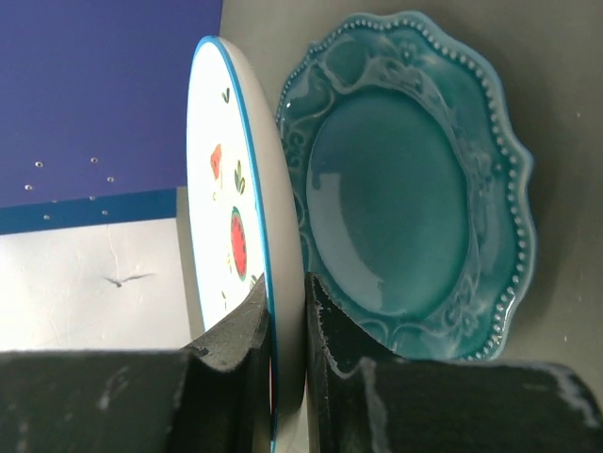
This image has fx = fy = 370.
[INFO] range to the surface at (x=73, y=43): 32.8 cm
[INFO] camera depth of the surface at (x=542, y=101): 14.0 cm
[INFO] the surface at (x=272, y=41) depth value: 29.6 cm
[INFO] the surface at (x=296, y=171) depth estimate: 25.2 cm
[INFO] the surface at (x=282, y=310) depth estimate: 10.2 cm
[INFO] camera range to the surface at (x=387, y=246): 21.8 cm
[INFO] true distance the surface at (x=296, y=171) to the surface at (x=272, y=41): 12.2 cm
